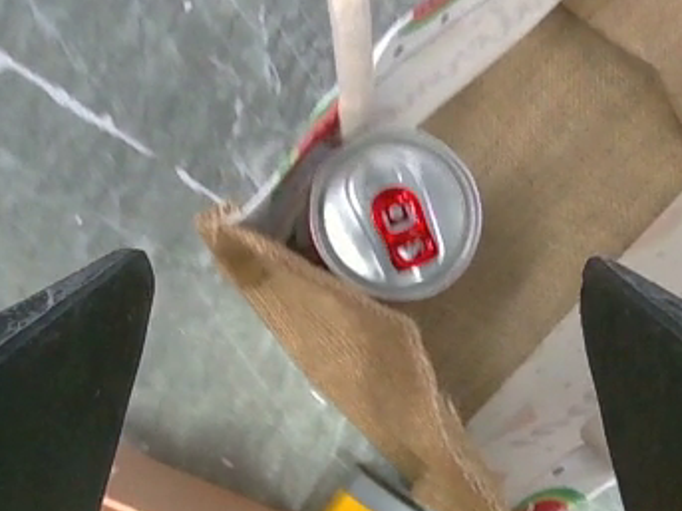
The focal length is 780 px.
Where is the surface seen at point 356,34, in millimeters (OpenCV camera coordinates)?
(4, -51, 178)

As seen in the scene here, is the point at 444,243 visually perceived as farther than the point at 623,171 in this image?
No

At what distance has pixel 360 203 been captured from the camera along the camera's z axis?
227mm

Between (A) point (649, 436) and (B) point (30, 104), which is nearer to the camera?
(A) point (649, 436)

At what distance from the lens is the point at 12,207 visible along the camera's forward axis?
34.9cm

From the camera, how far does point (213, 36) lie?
1.197ft

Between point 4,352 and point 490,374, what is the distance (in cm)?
28.6

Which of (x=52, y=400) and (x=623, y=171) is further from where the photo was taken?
(x=623, y=171)

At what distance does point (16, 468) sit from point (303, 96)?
0.941 feet

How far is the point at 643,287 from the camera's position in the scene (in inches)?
5.07

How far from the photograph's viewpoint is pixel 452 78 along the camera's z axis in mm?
304

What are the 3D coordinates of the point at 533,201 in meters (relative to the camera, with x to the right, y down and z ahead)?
(0.092, -0.026, 0.368)

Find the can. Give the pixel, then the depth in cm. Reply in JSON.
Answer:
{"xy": [394, 213], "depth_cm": 22.6}

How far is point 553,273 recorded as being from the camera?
36.6 centimetres

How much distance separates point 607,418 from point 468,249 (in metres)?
0.100

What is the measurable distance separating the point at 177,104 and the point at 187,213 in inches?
2.04

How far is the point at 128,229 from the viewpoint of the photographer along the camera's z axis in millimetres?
353

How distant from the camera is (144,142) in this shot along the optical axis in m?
0.357
